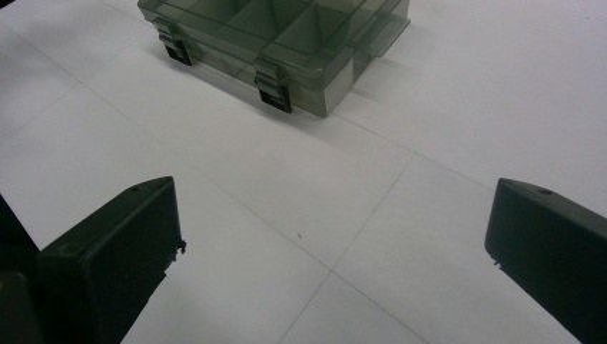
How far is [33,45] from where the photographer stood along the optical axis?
1.175 ft

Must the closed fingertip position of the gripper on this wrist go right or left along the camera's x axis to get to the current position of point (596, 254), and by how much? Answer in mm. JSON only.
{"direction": "right", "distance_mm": 50}

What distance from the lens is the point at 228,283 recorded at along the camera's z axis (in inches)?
7.21

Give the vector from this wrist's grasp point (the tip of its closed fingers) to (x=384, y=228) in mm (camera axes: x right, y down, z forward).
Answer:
(39, 27, 71)

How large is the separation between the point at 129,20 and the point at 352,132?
0.304 m

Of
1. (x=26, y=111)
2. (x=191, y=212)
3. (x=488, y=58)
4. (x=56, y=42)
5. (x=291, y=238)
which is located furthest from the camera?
(x=56, y=42)

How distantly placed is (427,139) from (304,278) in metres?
0.121

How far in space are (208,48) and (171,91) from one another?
0.057m

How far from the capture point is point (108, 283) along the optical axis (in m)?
0.060

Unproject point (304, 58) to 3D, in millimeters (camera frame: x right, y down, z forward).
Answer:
(1, -73, 199)

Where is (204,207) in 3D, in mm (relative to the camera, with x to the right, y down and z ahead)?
(-67, 24, 212)

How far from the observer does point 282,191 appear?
20.8 centimetres

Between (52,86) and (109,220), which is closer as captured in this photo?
(109,220)

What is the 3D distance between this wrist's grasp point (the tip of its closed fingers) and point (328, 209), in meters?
0.085

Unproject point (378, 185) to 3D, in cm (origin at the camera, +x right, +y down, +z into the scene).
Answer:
(4.8, 0.9, 19.8)

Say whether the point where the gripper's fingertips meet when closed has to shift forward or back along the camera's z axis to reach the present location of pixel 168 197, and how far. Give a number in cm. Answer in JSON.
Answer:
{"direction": "back", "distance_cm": 3.0}

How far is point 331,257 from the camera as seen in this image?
180mm

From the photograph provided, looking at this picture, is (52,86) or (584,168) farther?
(52,86)

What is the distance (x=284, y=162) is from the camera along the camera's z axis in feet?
0.719

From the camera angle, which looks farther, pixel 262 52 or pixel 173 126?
pixel 173 126

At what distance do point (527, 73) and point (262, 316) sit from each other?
242mm

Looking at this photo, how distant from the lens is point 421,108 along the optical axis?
0.728 feet

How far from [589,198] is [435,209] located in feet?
0.268

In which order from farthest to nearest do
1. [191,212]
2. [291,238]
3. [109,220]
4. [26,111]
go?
[26,111] > [191,212] > [291,238] > [109,220]

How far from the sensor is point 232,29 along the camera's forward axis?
0.757 feet

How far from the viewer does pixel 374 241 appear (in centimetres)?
18.1

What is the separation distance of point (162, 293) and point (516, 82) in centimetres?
27.5
